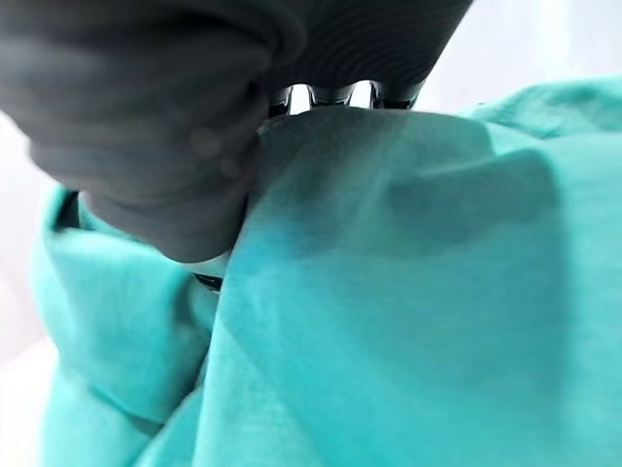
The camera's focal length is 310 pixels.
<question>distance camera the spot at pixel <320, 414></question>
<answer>Depth: 0.074 meters.</answer>
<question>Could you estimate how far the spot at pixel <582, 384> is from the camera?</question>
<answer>It's 0.070 meters away.</answer>
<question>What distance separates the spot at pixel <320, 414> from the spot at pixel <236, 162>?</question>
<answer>It comes to 0.063 meters.</answer>
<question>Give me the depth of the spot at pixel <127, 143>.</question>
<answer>I'd say 0.054 meters.</answer>
